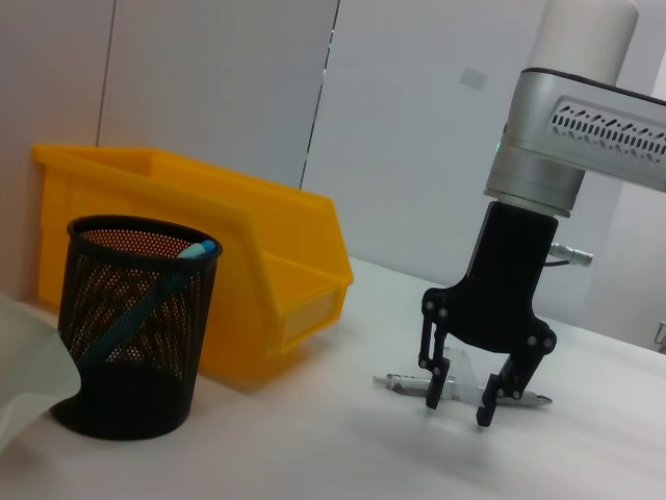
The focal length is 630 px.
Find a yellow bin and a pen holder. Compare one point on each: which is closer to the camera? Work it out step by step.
Yellow bin: at (285, 276), depth ~ 53.2 cm
Pen holder: at (135, 302), depth ~ 32.2 cm
Comparison: 32.2 < 53.2
Closer: pen holder
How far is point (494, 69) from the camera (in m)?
0.779
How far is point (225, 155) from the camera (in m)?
0.697
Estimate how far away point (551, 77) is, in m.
0.342
